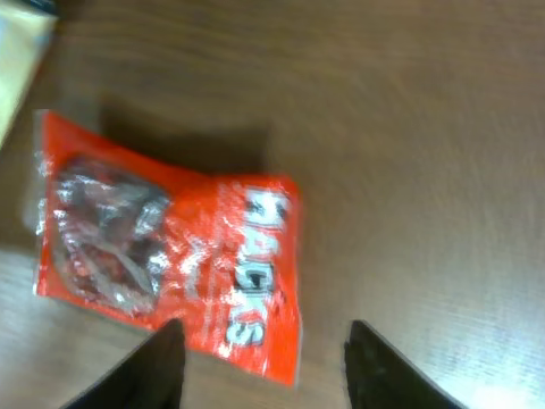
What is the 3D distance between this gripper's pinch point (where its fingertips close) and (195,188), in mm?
92

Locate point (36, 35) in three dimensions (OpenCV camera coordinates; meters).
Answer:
(-0.127, -0.091, 0.193)

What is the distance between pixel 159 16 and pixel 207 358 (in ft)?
0.636

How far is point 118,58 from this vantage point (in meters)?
0.196

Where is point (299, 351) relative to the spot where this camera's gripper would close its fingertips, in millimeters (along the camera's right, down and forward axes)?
(17, 48, 111)

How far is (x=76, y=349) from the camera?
0.802 ft

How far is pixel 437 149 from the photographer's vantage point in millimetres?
170

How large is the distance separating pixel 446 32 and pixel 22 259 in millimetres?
279

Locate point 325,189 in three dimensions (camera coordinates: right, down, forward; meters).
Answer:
(0.026, -0.008, 0.185)

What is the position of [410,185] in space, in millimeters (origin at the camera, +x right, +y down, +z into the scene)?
(65, -9, 175)

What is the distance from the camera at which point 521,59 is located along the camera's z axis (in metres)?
0.156

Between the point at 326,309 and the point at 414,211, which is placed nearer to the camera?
the point at 414,211

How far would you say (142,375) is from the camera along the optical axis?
0.211 feet

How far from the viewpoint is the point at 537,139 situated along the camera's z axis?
0.525 ft

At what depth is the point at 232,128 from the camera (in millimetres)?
190

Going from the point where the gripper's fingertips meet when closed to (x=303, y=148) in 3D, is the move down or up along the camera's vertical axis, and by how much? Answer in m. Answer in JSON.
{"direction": "up", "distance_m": 0.062}

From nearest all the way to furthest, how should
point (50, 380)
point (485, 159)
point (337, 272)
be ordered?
point (485, 159)
point (337, 272)
point (50, 380)

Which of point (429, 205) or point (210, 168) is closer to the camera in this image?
point (429, 205)

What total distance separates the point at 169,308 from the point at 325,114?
12.2 centimetres

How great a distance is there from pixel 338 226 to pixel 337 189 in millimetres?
19

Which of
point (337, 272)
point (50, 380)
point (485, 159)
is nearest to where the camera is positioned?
point (485, 159)

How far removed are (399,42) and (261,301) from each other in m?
0.132

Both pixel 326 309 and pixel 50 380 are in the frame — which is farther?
pixel 50 380

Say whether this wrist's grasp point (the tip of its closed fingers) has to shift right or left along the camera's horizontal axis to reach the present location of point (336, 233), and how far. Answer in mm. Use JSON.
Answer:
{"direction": "right", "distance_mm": 35}

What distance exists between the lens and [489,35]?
6.15 inches

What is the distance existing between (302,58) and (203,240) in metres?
0.098

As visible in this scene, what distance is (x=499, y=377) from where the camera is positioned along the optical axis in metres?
0.184
